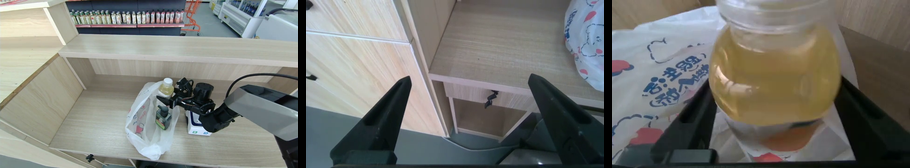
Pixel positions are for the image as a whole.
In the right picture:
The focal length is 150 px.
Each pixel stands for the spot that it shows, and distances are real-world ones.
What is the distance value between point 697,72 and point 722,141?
11.0 cm

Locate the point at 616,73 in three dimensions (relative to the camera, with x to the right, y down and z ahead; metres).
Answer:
(-0.168, -0.011, 0.175)

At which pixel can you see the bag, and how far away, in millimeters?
[658,70], 202 millimeters

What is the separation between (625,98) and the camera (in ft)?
0.64

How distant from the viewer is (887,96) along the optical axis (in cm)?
19.2

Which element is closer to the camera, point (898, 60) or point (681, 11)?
point (898, 60)

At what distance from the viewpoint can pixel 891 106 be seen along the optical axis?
0.18m

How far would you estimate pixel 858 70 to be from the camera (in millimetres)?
223

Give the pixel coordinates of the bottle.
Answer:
(775,80)

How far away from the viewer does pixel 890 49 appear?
237mm

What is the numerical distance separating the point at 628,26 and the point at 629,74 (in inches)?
13.29

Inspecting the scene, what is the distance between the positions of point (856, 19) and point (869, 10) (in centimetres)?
2.4

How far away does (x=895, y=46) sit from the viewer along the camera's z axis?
235 millimetres

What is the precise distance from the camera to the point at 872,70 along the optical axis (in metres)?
0.22

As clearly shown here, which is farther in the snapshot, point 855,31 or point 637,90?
point 855,31

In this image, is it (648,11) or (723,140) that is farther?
(648,11)

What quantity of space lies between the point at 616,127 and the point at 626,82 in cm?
5.7

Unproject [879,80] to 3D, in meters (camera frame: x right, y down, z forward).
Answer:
(0.163, -0.004, 0.208)

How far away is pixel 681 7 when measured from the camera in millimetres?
452
